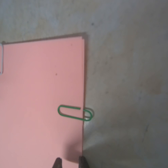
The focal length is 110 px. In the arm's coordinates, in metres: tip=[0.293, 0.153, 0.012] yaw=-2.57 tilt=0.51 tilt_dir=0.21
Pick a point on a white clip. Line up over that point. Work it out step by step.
White clip: pixel (0, 58)
Going straight down, the gripper lands at: (72, 159)
Offset right in the picture ≈ -0.073 m
Offset up in the picture ≈ 0.075 m
Picture right, in the arm's axes = (cos(yaw), sin(yaw)) = (cos(-2.57), sin(-2.57)) = (-0.841, -0.541)
Picture up, in the arm's axes = (-sin(yaw), cos(yaw)) = (0.541, -0.841)
Move = offset right · picture right + offset up · picture up = -0.073 · (-0.841, -0.541) + 0.075 · (0.541, -0.841) = (0.102, -0.024) m
New position = tip + move = (0.293, 0.153) + (0.102, -0.024) = (0.395, 0.129) m
Distance to move = √(0.102² + (-0.024)²) = 0.105 m
Lined up already (within 0.02 m)? 0.105 ≥ 0.02, so no
